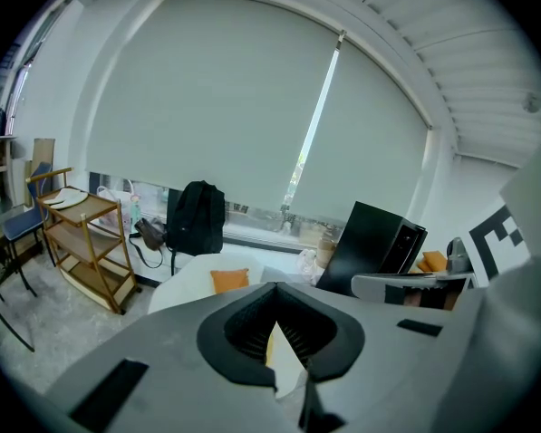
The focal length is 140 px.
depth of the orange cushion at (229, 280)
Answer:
Around 63 centimetres.
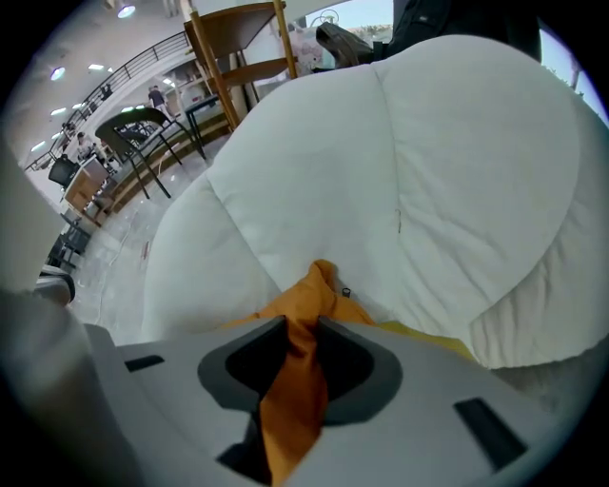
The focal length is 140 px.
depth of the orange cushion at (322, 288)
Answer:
Around 12 centimetres.
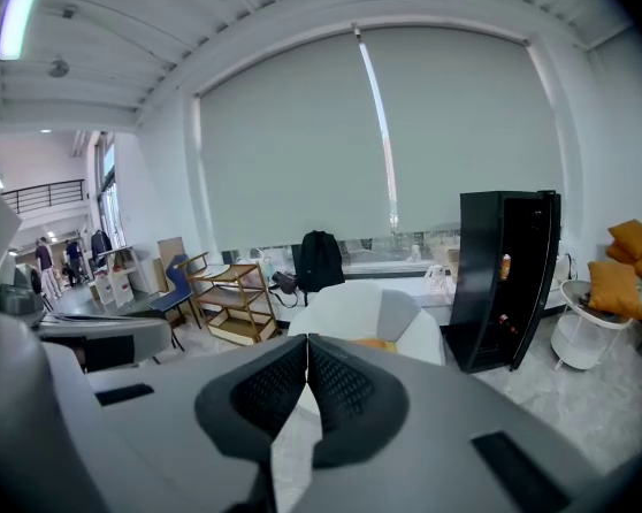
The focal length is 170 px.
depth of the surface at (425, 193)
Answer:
Around 111 centimetres.
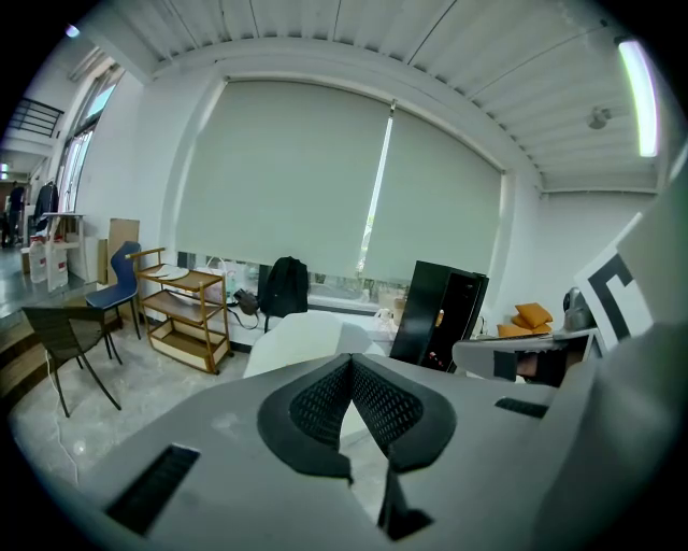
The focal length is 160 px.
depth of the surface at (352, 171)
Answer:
Around 125 centimetres.
